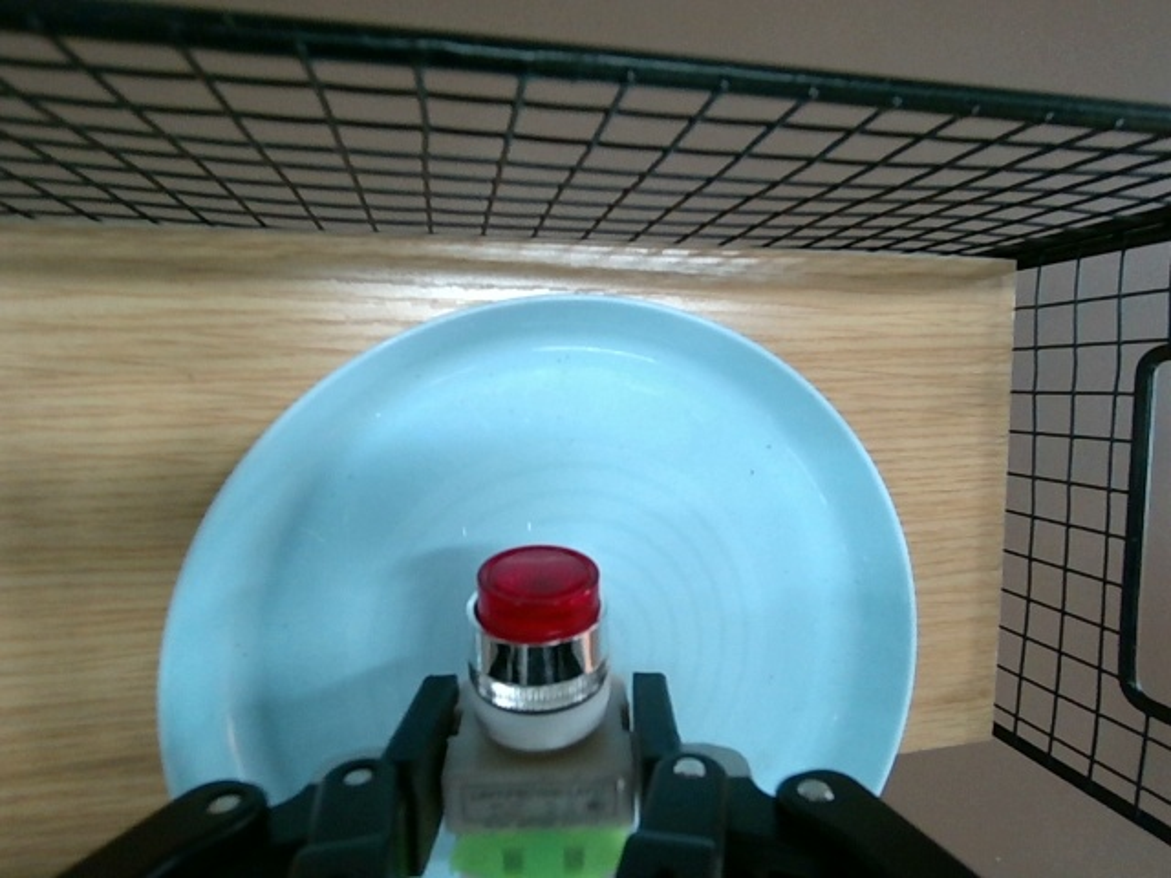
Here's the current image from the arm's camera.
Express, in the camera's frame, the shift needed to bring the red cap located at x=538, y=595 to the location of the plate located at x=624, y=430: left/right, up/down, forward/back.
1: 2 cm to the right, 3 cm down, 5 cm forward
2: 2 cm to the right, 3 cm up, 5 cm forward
2
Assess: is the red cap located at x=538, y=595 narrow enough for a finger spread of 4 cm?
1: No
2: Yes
2
